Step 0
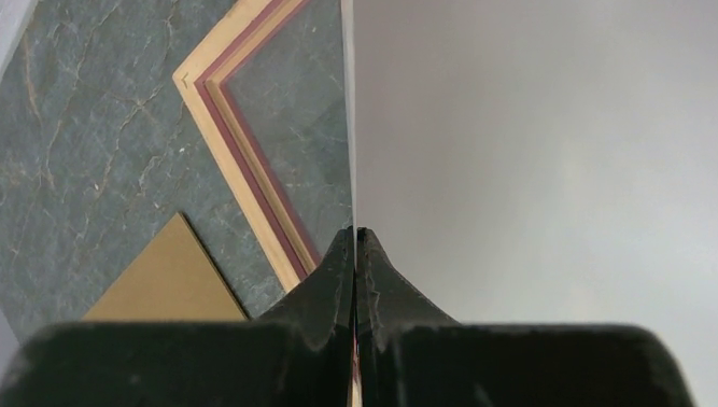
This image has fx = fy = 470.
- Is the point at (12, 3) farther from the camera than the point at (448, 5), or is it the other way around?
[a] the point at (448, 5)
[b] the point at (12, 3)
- b
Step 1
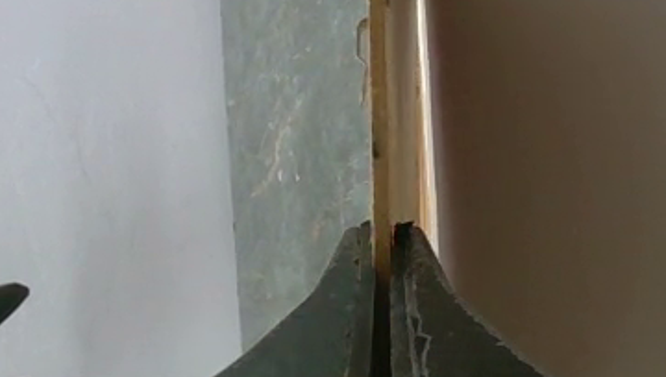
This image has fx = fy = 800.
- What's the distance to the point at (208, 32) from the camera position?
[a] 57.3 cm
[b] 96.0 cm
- b
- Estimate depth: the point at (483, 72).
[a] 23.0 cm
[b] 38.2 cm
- b
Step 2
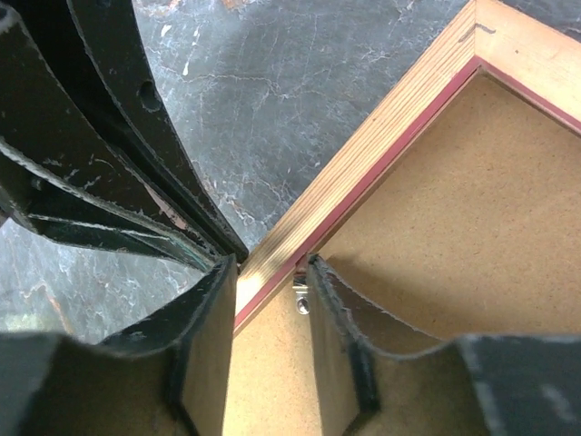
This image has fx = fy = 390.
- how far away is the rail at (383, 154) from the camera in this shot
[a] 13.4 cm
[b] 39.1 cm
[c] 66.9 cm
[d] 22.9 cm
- a
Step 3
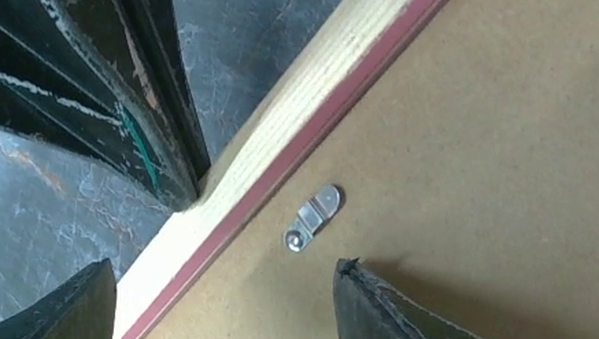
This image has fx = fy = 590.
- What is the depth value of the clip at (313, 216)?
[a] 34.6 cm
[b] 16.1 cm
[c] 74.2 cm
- b
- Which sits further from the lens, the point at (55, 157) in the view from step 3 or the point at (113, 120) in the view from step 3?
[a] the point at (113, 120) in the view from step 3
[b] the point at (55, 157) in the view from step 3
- b
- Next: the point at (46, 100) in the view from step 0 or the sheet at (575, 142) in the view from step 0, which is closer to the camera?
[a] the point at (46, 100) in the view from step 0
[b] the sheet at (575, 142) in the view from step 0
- b
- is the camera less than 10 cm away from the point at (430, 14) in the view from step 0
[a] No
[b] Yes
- a
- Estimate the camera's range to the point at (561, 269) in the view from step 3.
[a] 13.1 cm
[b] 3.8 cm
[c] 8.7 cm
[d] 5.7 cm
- a
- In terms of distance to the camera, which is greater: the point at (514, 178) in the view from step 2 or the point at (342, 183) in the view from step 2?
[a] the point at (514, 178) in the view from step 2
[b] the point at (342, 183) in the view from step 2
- b
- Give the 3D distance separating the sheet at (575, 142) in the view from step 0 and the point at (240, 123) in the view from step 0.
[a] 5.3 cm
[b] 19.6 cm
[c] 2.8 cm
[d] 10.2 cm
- b
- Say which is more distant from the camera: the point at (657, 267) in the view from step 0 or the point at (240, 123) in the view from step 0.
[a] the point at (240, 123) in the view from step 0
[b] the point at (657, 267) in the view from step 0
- a
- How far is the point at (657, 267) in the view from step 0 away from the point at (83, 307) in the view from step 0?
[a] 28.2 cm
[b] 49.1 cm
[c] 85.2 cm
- b
